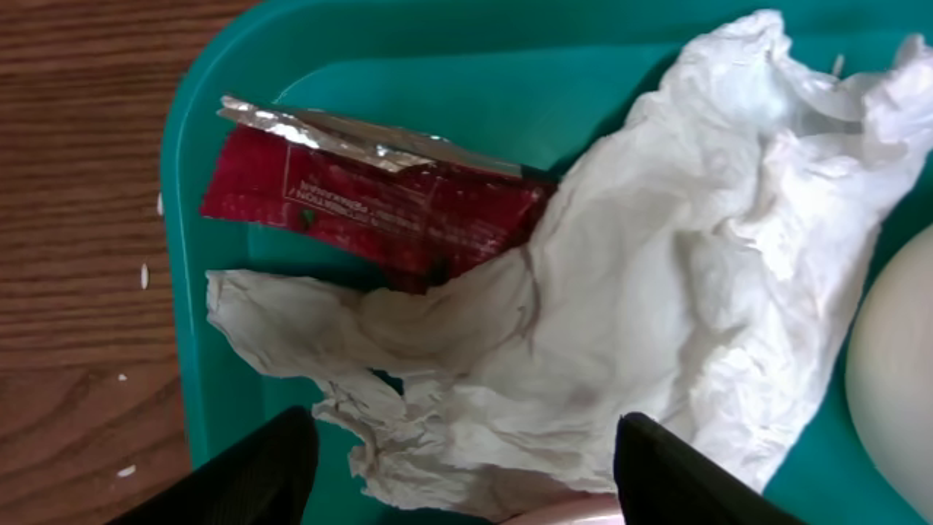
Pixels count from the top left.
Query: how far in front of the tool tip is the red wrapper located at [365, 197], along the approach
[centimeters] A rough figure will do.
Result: 3 centimeters.
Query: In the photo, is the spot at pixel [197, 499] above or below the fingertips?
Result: In the photo, the spot at pixel [197, 499] is below the fingertips.
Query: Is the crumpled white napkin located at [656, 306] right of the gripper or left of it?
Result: Right.
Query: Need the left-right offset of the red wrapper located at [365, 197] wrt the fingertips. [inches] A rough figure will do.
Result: 1 inch left.
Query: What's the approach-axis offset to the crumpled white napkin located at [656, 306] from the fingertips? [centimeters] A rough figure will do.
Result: 2 centimeters.
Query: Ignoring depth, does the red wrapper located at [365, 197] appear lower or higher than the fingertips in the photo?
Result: The red wrapper located at [365, 197] is higher in the photo.
